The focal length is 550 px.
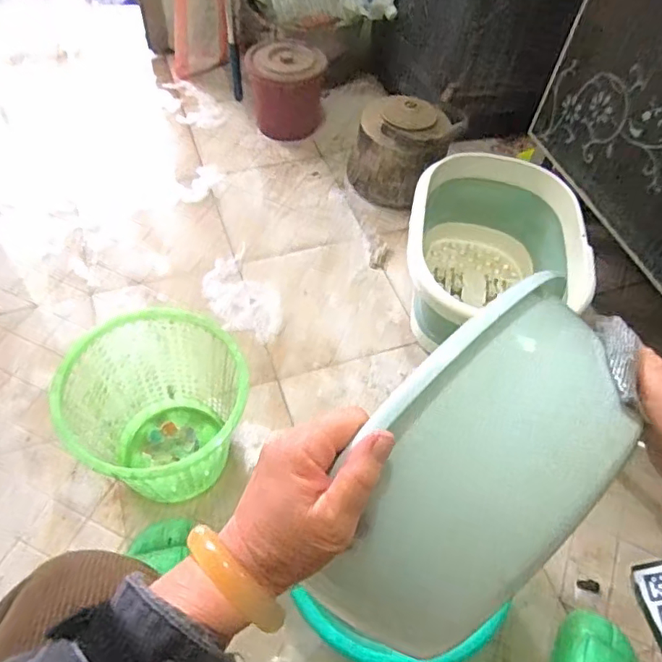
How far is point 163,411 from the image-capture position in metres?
1.012

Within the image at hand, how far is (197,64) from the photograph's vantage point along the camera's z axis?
1648 mm

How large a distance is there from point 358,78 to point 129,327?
124.1 cm

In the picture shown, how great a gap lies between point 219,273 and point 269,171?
0.383 m

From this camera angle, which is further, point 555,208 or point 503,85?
point 503,85

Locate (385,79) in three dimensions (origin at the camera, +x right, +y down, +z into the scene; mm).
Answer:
(165, -752, 1640)

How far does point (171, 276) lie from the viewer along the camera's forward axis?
1.203m

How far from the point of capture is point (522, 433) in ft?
1.143

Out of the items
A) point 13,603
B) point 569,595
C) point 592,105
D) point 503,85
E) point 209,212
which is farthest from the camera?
point 503,85

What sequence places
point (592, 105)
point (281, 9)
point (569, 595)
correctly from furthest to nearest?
point (281, 9)
point (592, 105)
point (569, 595)

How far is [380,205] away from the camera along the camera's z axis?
1.368 metres

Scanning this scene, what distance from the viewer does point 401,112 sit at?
1282mm

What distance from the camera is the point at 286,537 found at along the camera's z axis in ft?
0.974

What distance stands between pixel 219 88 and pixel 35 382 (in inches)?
42.15

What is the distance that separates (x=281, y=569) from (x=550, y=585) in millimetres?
746

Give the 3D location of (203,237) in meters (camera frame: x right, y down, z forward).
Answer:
(-0.292, -0.214, 1.256)

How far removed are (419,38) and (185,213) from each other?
80.6cm

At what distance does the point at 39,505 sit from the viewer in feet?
2.926

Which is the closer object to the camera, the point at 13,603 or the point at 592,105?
the point at 13,603

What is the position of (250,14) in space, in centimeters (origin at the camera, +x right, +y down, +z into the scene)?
(-23.8, -93.8, 162.4)

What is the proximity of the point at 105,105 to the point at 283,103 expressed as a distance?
0.551 meters

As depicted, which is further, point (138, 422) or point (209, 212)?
point (209, 212)

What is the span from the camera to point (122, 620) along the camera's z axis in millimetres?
282
